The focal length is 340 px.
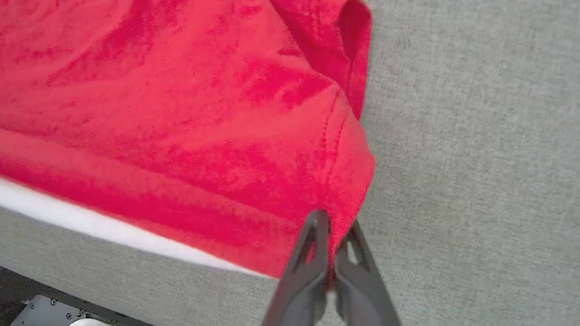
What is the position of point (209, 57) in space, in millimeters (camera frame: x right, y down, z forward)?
(-39, -51, 176)

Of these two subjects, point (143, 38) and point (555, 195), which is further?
point (143, 38)

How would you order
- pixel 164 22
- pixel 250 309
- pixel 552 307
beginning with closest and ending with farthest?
pixel 552 307 < pixel 250 309 < pixel 164 22

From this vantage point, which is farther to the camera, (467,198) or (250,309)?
(250,309)

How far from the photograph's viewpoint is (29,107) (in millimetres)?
197

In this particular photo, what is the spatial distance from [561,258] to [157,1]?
0.227 meters

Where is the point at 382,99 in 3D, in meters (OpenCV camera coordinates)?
(0.043, -0.030, 0.156)

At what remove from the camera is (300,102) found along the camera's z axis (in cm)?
15.9

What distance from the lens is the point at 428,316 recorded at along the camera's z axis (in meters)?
0.138

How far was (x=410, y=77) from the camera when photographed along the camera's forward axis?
154mm

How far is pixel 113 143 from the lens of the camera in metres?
0.181

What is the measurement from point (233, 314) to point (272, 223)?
0.055 meters

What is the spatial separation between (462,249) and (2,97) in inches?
9.91

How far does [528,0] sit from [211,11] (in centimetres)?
14.9

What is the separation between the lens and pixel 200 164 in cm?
16.7

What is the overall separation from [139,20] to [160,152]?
70mm

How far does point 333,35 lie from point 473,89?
0.225 ft

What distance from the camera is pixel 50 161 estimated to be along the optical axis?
0.601 feet

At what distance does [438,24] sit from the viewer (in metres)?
0.155

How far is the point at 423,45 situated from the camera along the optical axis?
155mm

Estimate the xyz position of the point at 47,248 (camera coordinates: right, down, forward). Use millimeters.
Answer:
(-140, 50, 204)

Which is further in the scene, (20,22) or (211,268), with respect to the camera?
(20,22)

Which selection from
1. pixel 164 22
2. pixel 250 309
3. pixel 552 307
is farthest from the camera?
pixel 164 22
